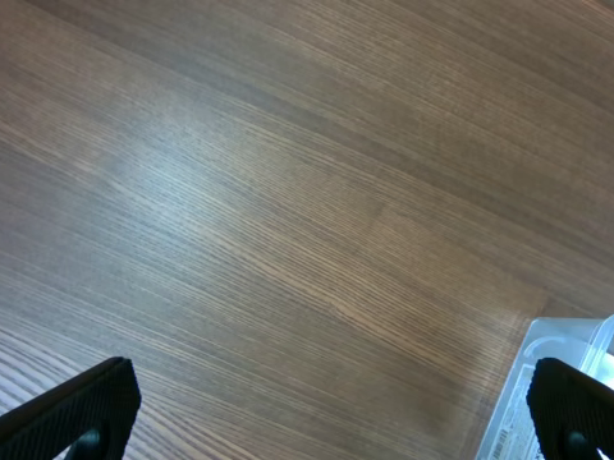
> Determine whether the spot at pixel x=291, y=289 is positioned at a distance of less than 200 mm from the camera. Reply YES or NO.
NO.
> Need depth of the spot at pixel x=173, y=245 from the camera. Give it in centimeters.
I'd estimate 33.7 cm.
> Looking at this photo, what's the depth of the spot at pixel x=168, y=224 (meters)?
Somewhere near 0.339 m.
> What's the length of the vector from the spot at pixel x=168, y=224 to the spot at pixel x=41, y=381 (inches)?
Approximately 5.8 in.
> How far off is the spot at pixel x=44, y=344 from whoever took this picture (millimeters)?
Close to 324 mm.
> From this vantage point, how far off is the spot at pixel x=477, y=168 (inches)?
14.0 in or so.
